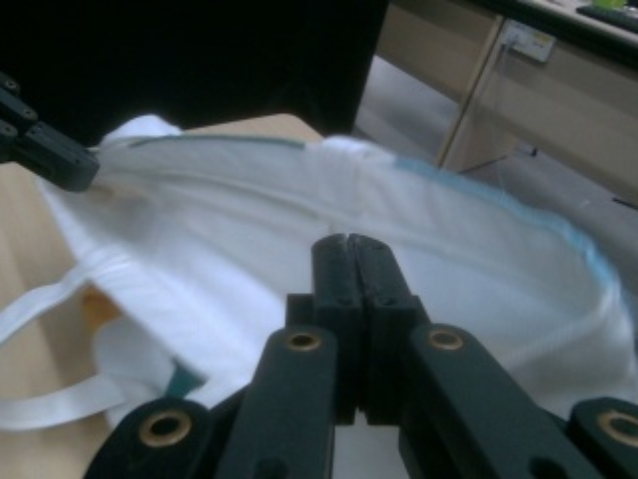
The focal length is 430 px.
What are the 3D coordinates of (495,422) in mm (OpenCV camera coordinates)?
(22, 22, 53)

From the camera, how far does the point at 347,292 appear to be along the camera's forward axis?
3.28 inches

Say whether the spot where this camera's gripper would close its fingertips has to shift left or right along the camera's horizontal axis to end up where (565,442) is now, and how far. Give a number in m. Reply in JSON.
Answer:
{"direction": "right", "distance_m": 0.023}

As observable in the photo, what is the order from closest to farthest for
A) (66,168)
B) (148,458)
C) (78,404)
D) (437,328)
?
(148,458) < (437,328) < (66,168) < (78,404)

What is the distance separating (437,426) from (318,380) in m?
0.017

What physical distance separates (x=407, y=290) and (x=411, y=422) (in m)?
0.024

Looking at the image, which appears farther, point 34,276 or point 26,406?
point 34,276

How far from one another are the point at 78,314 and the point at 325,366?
38.0 centimetres

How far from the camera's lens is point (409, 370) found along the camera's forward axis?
6.9cm

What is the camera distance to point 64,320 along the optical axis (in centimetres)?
36.8

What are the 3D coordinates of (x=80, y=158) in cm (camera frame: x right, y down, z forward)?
(-14.2, -4.8, 25.2)

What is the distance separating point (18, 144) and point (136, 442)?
0.255 m

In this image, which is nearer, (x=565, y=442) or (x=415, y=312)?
(x=565, y=442)

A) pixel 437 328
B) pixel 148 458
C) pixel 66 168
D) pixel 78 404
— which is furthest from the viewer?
pixel 78 404

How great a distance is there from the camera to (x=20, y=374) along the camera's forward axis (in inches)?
12.85

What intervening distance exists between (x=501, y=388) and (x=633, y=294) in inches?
87.16

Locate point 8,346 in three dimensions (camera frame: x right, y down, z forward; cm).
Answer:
(-25.0, 8.6, 34.0)

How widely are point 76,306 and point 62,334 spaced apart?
0.100ft

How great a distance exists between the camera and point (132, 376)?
29.0cm

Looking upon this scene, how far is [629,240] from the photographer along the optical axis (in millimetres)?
2150

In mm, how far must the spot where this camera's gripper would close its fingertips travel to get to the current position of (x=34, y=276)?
391

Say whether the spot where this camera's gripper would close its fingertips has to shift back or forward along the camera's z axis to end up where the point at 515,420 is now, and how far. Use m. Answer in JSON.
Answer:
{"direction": "back", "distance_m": 0.059}

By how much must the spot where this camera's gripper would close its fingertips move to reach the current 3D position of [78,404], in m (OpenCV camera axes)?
(-0.175, 0.110, 0.186)

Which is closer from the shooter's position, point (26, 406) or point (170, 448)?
point (170, 448)

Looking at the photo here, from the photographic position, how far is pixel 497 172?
239.6 centimetres

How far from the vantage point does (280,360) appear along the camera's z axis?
66 millimetres

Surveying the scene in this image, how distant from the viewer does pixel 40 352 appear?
0.342 m
